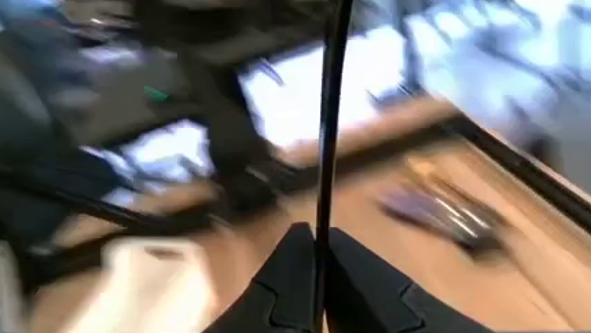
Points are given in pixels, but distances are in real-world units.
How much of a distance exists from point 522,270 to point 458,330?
49.4 centimetres

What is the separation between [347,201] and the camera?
67.6 centimetres

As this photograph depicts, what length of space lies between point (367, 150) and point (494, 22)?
127.35 inches

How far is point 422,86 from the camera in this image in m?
2.943

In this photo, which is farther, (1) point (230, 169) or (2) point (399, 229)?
(1) point (230, 169)

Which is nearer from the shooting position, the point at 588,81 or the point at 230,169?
the point at 230,169

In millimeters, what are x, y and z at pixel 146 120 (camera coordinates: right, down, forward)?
(-350, -108, 1034)

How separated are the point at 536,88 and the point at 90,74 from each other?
93.28 inches

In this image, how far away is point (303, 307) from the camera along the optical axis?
2.59 inches

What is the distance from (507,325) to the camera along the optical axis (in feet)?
1.447

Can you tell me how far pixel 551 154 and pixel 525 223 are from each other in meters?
0.146

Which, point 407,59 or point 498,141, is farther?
point 407,59

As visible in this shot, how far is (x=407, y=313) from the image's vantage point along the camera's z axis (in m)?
0.065

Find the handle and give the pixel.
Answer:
(333, 70)

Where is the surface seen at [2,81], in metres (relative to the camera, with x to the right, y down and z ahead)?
(-1.241, -0.357, 1.836)

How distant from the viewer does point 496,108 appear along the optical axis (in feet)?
8.117

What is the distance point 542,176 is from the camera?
1.942ft

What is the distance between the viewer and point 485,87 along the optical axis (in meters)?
2.698
